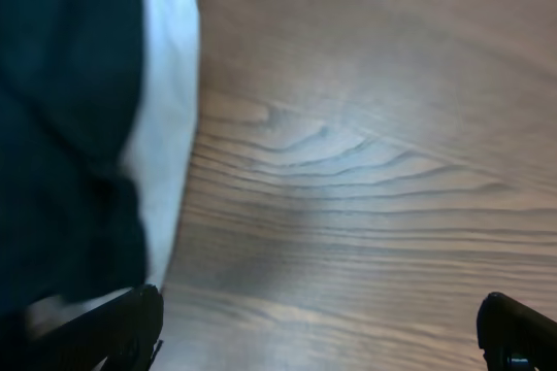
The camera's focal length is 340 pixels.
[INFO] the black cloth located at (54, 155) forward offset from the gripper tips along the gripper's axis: 3.1 inches
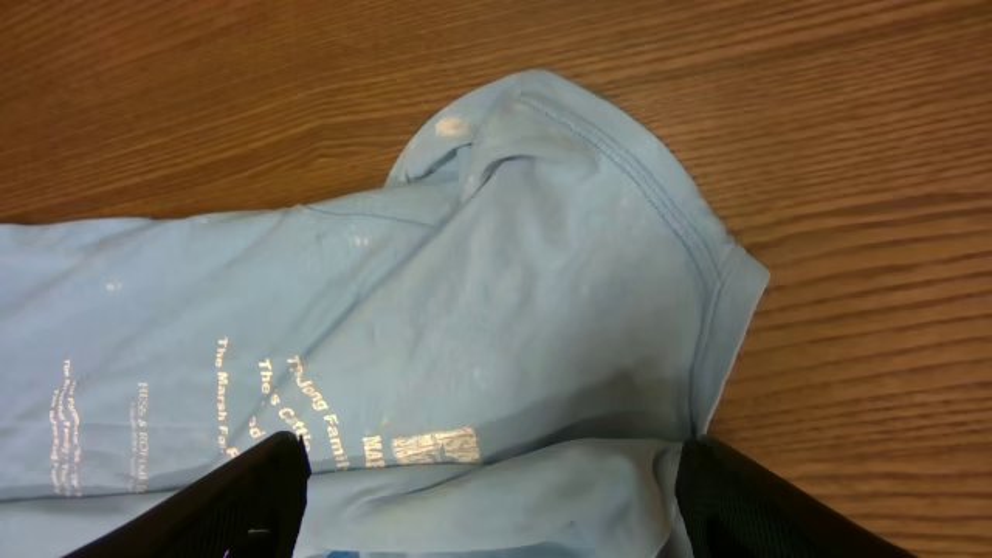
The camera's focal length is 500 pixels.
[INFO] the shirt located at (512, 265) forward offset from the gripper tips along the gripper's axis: 7.2 inches
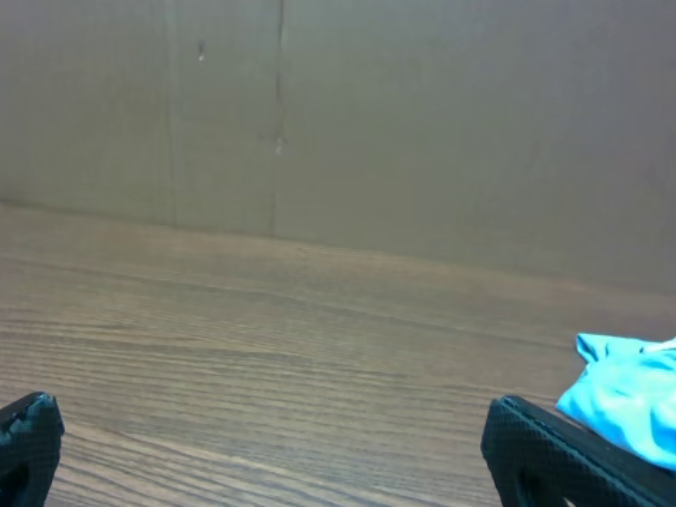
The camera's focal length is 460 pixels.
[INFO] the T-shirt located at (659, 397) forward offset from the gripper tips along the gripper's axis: 7.4 inches
